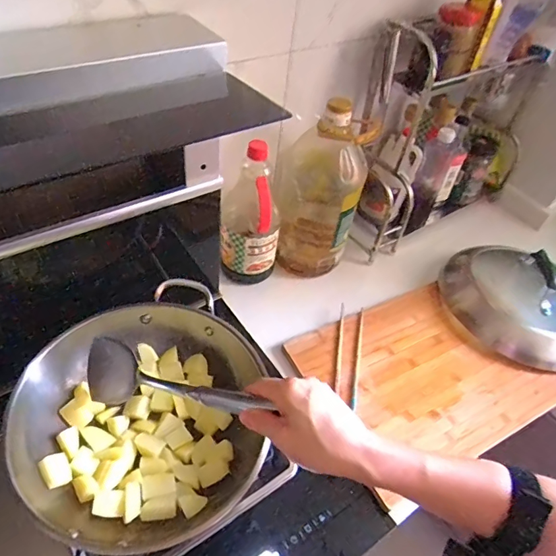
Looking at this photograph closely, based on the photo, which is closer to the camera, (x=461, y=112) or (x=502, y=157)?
(x=461, y=112)

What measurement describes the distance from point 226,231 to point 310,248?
0.575 feet

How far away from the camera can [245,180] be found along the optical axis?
782mm

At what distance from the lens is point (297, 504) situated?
24.56 inches

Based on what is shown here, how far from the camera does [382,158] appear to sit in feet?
3.21

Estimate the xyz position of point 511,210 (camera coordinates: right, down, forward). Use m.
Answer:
(0.598, -0.173, 1.165)

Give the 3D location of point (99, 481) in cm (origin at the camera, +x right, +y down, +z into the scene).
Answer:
(-22.6, 25.7, 55.0)

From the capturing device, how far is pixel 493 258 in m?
0.98

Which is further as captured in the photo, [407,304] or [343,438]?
[407,304]

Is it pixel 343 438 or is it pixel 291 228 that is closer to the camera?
pixel 343 438

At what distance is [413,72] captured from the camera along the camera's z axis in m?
0.81

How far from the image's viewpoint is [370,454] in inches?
14.83

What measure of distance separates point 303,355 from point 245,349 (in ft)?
0.56

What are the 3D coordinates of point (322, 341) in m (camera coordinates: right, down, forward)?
(0.079, 0.116, 0.807)

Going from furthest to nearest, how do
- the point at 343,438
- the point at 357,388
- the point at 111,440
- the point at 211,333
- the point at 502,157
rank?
the point at 502,157, the point at 357,388, the point at 211,333, the point at 111,440, the point at 343,438

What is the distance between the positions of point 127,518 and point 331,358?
0.40m

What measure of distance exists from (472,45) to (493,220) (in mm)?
514

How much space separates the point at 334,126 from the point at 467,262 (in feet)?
1.53

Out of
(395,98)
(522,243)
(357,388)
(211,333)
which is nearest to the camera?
(211,333)

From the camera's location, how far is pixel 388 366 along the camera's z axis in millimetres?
792

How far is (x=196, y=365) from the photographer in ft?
2.23

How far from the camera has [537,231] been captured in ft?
3.75

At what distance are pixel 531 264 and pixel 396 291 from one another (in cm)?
28.0
